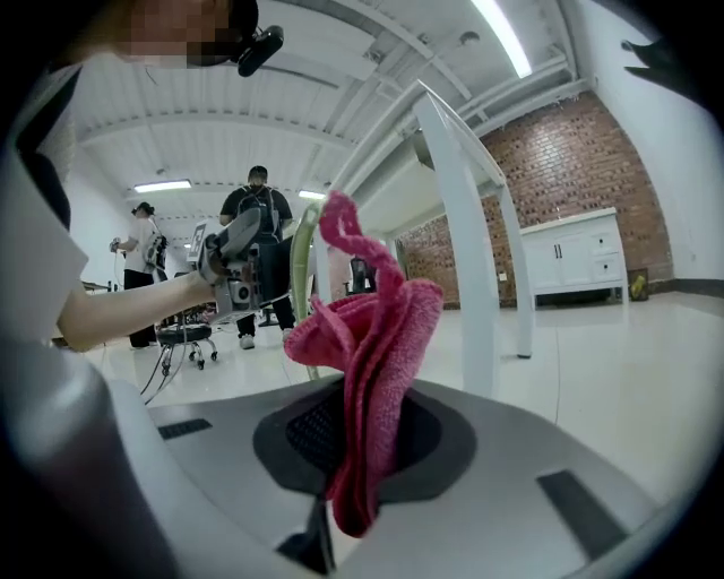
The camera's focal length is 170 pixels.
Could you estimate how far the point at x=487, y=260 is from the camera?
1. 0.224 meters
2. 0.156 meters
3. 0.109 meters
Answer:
1.
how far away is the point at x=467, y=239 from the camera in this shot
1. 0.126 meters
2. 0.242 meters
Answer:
2.
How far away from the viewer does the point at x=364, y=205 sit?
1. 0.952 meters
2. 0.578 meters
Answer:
2.
